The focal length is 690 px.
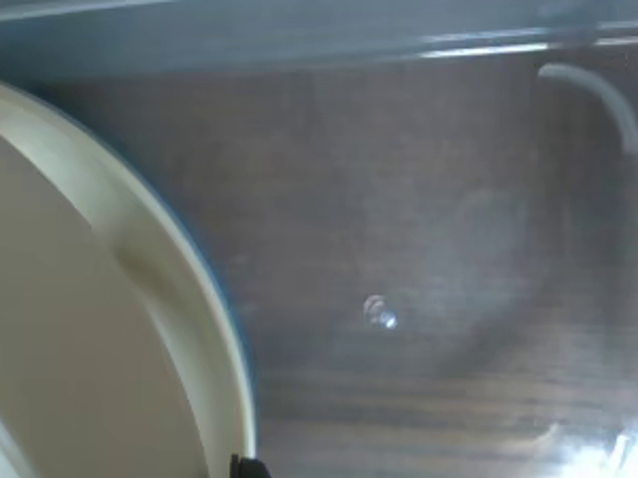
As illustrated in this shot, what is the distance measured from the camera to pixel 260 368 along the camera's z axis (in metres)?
0.23

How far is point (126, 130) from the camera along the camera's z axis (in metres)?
0.21

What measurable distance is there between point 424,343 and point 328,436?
0.04m

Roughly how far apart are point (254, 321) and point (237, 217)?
0.04 metres

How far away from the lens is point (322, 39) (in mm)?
211

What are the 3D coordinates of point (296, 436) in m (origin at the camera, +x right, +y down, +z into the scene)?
(-0.008, 0.066, 0.233)

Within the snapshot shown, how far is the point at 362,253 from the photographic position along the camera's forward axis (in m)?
0.23

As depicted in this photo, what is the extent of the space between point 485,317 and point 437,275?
21 millimetres

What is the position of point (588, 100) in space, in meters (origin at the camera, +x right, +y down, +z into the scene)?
(0.079, -0.041, 0.224)

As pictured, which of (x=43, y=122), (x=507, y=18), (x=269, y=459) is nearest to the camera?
(x=43, y=122)

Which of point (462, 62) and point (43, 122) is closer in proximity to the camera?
point (43, 122)

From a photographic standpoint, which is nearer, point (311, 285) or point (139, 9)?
point (139, 9)

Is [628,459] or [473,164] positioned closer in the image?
[473,164]

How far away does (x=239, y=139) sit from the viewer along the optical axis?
0.708ft

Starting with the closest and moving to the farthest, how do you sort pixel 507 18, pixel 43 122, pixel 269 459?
1. pixel 43 122
2. pixel 507 18
3. pixel 269 459

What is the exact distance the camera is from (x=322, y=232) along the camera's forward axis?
0.731ft

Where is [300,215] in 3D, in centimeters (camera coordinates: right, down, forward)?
(-0.6, -0.7, 22.1)

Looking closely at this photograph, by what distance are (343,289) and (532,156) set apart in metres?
0.07

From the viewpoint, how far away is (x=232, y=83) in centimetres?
21.3

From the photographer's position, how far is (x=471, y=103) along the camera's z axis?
0.22 metres

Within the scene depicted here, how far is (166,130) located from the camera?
0.21 meters

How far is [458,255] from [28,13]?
152 mm

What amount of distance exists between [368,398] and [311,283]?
0.04 metres
